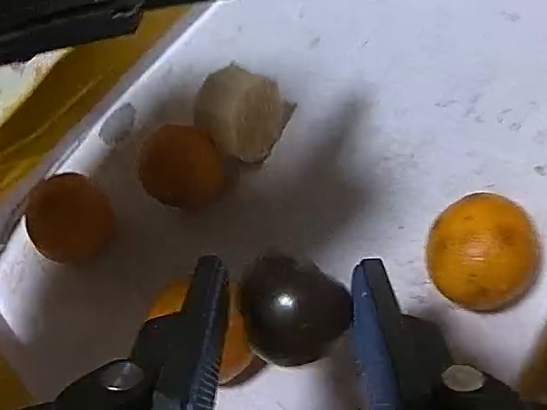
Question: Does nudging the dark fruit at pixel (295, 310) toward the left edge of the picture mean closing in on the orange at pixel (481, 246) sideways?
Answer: No.

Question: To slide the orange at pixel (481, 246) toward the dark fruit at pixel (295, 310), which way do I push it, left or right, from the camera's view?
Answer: Left.

